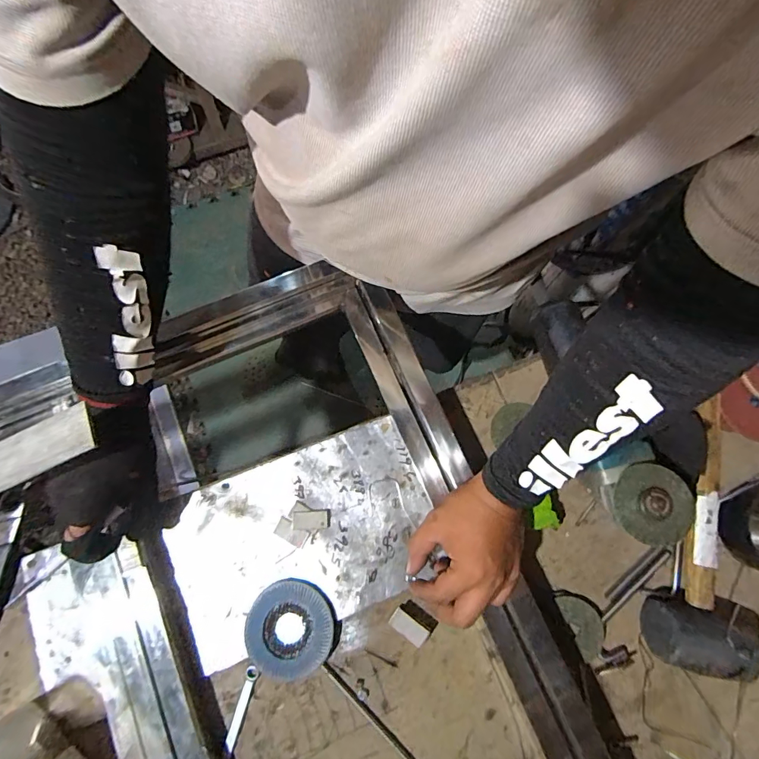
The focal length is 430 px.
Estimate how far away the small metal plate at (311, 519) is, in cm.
49.6
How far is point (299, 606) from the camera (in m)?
0.45
